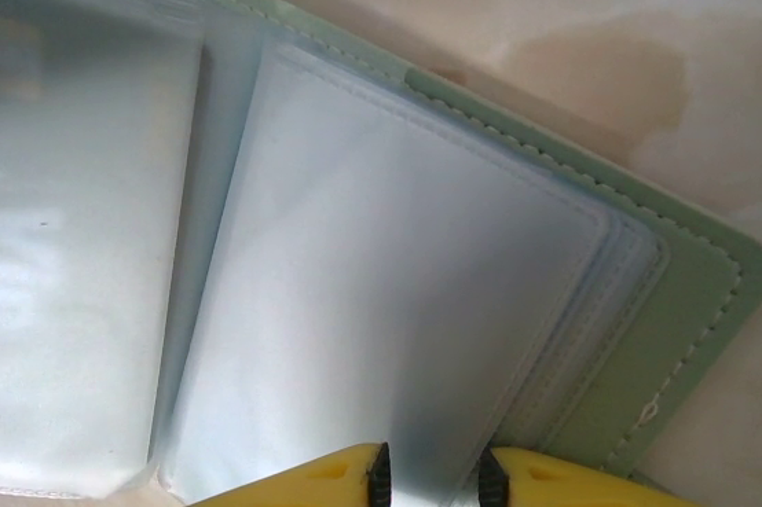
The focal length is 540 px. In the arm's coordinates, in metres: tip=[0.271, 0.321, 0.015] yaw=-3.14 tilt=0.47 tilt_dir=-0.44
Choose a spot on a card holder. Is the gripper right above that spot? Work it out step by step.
Card holder: pixel (685, 329)
Spot straight below the gripper: (453, 452)
Gap right in the image: about 0.035 m
Gap up in the image: about 0.030 m
Image right, in the arm's axes = (cos(yaw), sin(yaw)) = (cos(-3.14), sin(-3.14)) = (-1.000, -0.002)
Image up, in the arm's axes = (-sin(yaw), cos(yaw)) = (0.002, -1.000)
Move = gap right * image right + gap up * image up = 0.035 * (-1.000, -0.002) + 0.030 * (0.002, -1.000) = (-0.035, -0.030) m
New position = tip + move = (0.271, 0.321) + (-0.035, -0.030) = (0.236, 0.291) m
Distance to move = sqrt((-0.035)^2 + (-0.030)^2) = 0.046 m
Lined up (within 0.02 m)? 0.046 >= 0.02, so no
